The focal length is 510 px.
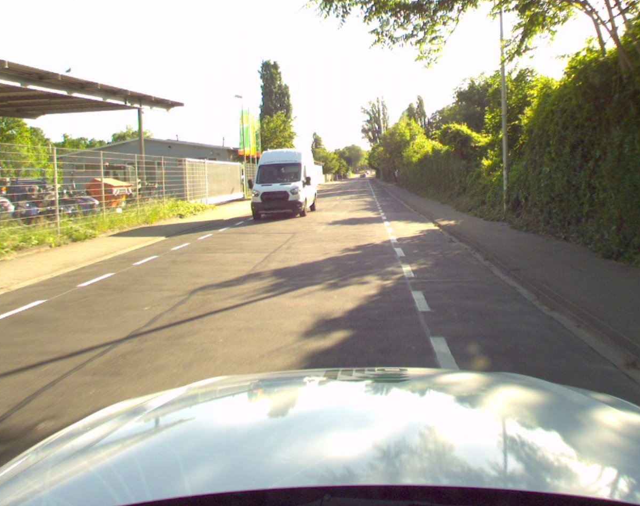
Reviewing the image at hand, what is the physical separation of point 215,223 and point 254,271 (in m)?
12.9

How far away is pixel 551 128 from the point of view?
10165 mm

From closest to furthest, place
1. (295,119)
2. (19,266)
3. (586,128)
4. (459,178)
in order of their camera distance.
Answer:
(586,128)
(19,266)
(459,178)
(295,119)

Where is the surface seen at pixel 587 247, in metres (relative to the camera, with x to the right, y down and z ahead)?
(4.59, -0.09, 8.57)

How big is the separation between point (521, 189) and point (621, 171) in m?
5.95

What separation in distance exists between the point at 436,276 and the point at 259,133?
38633 mm

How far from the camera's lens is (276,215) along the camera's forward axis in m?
19.7

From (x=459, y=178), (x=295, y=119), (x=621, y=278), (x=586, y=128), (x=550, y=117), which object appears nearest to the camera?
(x=621, y=278)

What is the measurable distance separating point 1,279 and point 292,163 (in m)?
12.5

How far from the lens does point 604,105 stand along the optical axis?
771cm

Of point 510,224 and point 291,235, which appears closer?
point 510,224

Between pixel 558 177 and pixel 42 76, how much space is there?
624 inches

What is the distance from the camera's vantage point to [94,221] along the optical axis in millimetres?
17136

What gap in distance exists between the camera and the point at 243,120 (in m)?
40.9

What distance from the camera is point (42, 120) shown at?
28895 millimetres

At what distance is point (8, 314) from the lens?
702 centimetres

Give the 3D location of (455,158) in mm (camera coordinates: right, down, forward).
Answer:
(6338, -4355, 23226)

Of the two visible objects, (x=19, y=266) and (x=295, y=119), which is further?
(x=295, y=119)

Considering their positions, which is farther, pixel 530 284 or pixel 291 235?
pixel 291 235

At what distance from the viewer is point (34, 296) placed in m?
8.25

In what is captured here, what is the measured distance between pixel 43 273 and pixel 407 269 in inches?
283

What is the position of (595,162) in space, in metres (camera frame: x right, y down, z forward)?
(4.92, -1.59, 8.68)

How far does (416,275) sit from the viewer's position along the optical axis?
7.90 meters
